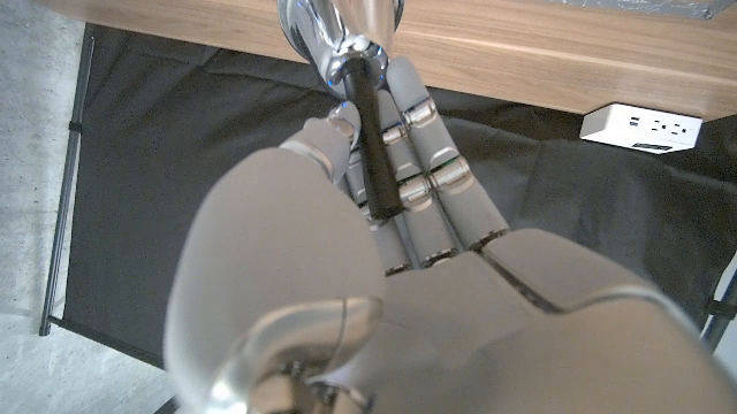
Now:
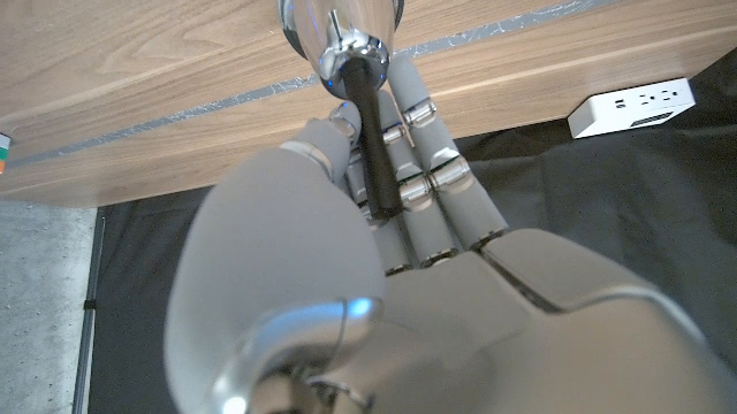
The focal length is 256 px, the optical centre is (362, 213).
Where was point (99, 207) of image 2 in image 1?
[88, 23]
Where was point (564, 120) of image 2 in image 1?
[581, 116]
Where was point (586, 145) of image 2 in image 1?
[587, 148]
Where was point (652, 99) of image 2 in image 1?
[662, 128]
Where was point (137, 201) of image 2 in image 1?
[133, 34]
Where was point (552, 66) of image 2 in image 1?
[594, 58]
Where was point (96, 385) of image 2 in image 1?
[80, 204]
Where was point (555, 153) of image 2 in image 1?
[557, 145]
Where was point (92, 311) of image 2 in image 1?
[78, 134]
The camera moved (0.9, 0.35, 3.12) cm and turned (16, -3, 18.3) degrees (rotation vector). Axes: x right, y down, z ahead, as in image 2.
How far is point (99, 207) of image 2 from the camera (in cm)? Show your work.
In image 1: (88, 23)
Lens distortion: small, but non-square pixels can throw off triangulation
Depth ≈ 76.5 cm
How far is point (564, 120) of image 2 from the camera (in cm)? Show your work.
In image 1: (581, 116)
Lens distortion: small, but non-square pixels can throw off triangulation
Depth ≈ 51.3 cm
